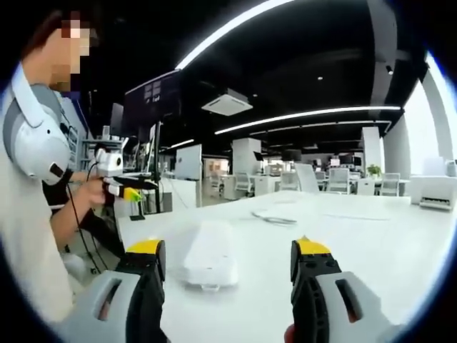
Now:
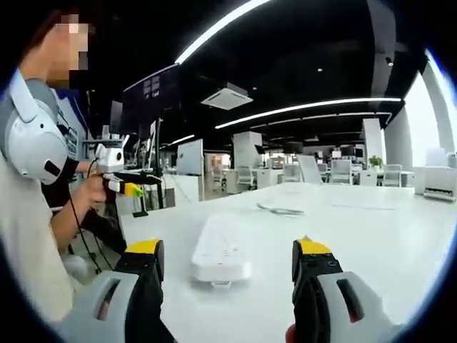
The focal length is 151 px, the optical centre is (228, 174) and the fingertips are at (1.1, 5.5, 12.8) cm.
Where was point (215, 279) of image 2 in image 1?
[206, 282]
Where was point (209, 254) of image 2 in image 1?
[202, 258]
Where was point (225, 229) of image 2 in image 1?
[218, 236]
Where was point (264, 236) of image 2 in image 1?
[257, 244]
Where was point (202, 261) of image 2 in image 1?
[194, 265]
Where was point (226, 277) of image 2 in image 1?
[217, 281]
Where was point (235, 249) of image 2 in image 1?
[229, 255]
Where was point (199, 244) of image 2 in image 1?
[193, 249]
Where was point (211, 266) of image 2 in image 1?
[203, 270]
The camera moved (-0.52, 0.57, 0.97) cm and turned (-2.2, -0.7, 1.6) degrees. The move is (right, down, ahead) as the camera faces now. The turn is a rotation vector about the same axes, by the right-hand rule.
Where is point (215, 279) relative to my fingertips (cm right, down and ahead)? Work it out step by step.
Match in image 1: (206, 282)
Lens distortion: too large to triangulate
Estimated depth ≈ 14.2 cm
Right of the camera ≈ -1.5 cm
Down from the camera ≈ 12.0 cm
From the fingertips = (right, down, depth) − fingertips = (-1.5, 12.0, 14.2) − (1.1, 5.5, 12.8) = (-2.6, 6.5, 1.4) cm
Would the fingertips close on that exact spot? no
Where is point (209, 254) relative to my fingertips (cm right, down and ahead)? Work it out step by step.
Match in image 1: (202, 258)
Lens distortion: too large to triangulate
Estimated depth ≈ 17.1 cm
Right of the camera ≈ -2.4 cm
Down from the camera ≈ 10.1 cm
From the fingertips = (right, down, depth) − fingertips = (-2.4, 10.1, 17.1) − (1.1, 5.5, 12.8) = (-3.5, 4.6, 4.3) cm
Would the fingertips close on that exact spot? no
